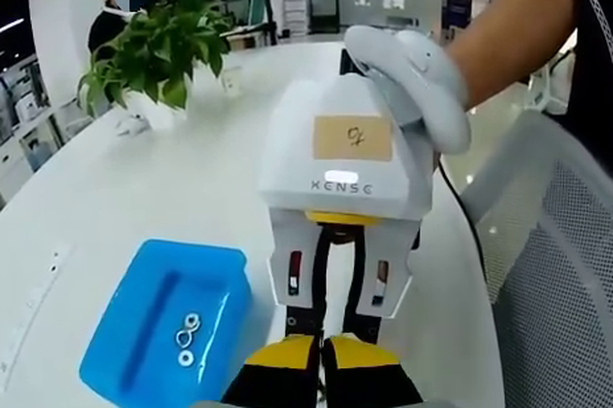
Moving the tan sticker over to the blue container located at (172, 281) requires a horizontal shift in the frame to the left.
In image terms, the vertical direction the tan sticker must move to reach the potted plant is up.
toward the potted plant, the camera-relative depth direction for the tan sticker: farther
